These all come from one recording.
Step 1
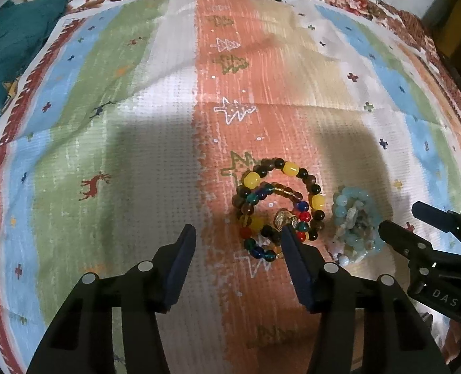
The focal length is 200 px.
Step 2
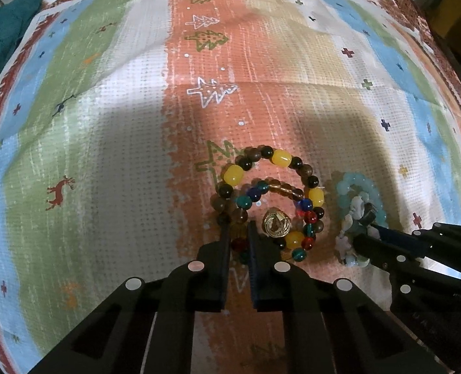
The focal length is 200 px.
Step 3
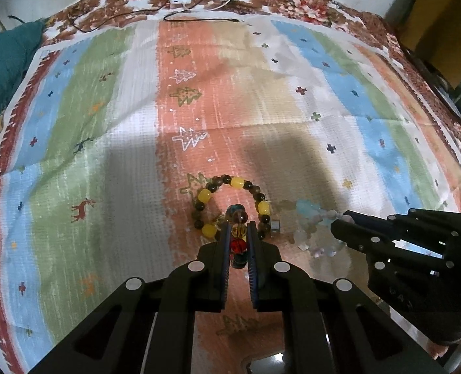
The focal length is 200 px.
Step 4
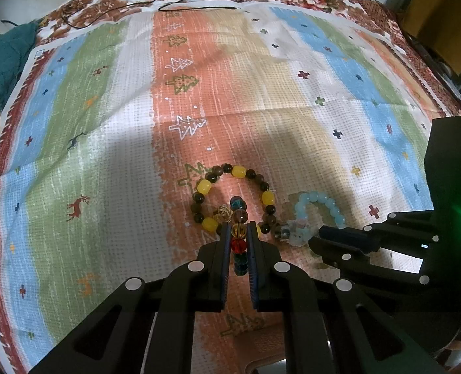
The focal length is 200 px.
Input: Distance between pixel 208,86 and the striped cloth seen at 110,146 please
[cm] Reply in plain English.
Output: Straight-line distance, pixel 208,86 to the striped cloth seen at 110,146: 14.7 centimetres.
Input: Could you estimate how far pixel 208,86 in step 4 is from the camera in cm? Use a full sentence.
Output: In camera coordinates, pixel 208,86 in step 4 has a depth of 24.4 centimetres.
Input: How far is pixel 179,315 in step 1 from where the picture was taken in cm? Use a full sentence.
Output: The estimated depth of pixel 179,315 in step 1 from the camera is 12.7 centimetres.
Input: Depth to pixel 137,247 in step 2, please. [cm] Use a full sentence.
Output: The picture puts pixel 137,247 in step 2 at a depth of 12.0 centimetres.
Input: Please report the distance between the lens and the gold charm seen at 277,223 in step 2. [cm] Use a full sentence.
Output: The gold charm seen at 277,223 in step 2 has a depth from the camera of 13.3 centimetres.
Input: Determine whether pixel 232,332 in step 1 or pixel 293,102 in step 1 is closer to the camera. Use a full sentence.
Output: Of the two, pixel 232,332 in step 1 and pixel 293,102 in step 1, the one nearest the camera is pixel 232,332 in step 1.
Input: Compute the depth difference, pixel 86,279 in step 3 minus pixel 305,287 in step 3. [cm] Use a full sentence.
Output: The depth of pixel 86,279 in step 3 exceeds that of pixel 305,287 in step 3 by 8.8 centimetres.
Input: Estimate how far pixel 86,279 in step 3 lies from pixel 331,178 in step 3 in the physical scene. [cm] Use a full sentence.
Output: The segment joining pixel 331,178 in step 3 and pixel 86,279 in step 3 has a length of 31.4 centimetres.
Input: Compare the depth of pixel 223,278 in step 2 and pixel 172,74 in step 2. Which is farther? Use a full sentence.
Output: From the camera's viewpoint, the farther of pixel 223,278 in step 2 and pixel 172,74 in step 2 is pixel 172,74 in step 2.
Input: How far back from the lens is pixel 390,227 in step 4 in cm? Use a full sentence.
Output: The z-distance from the camera to pixel 390,227 in step 4 is 11.9 centimetres.
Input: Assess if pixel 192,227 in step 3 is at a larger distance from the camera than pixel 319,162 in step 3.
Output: no
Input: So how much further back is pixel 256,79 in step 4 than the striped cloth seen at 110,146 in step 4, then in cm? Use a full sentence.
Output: With the striped cloth seen at 110,146 in step 4 set to zero depth, pixel 256,79 in step 4 sits at 5.8 centimetres.
